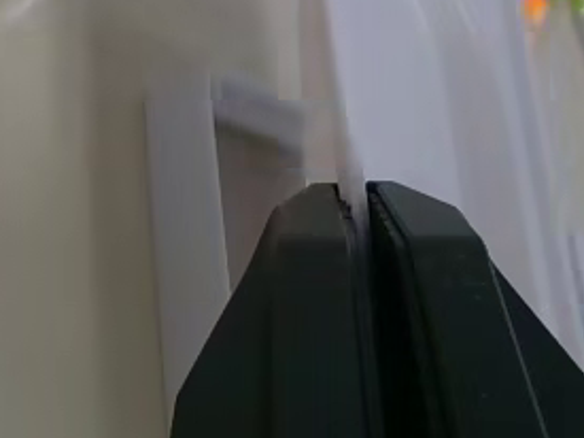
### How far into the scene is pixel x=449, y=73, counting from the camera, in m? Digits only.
0.199

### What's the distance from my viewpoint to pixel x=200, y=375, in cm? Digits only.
6.8

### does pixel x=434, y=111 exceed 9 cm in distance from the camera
Yes.

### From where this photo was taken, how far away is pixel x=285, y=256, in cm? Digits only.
7.5

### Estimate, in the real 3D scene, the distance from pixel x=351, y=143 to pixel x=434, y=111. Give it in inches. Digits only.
3.5

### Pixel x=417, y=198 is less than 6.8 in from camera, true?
Yes.

